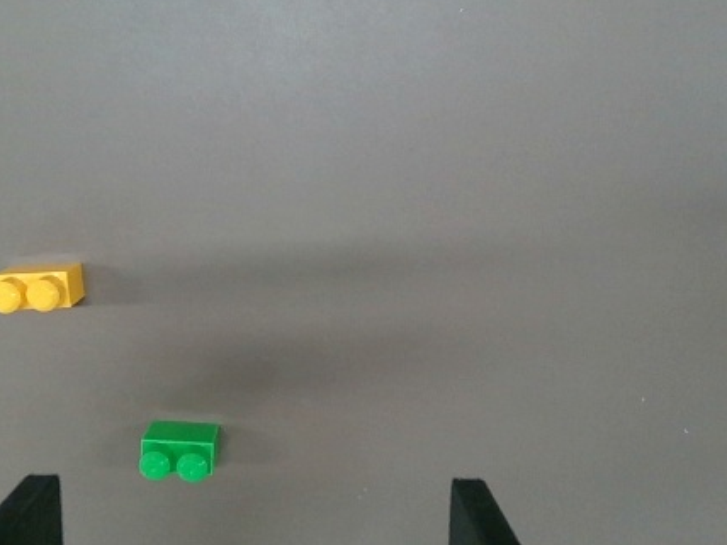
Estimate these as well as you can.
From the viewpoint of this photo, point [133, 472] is 59.9 cm away.
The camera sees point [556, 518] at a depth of 65.0 cm.
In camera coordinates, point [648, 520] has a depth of 65.9 cm.
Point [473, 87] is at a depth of 55.2 cm.
